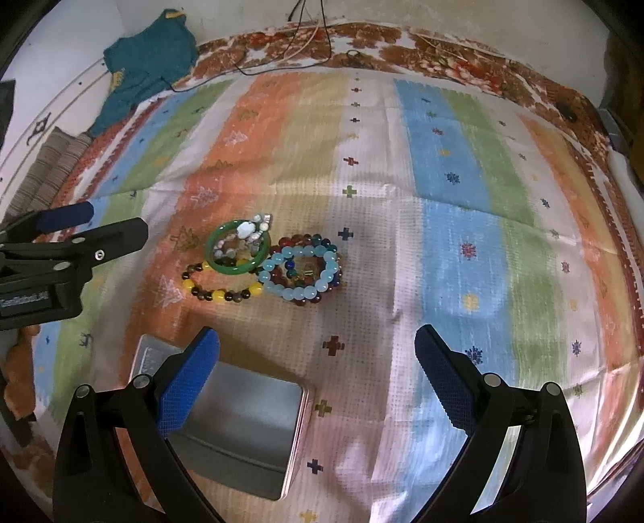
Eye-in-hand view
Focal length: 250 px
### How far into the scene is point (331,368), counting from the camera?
Around 8.1 in

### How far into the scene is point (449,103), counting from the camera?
Around 15.4 in

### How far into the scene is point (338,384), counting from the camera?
Around 7.7 in

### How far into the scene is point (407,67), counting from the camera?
Around 18.6 in

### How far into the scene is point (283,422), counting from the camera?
Around 7.1 in

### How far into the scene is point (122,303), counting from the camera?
Around 9.1 in

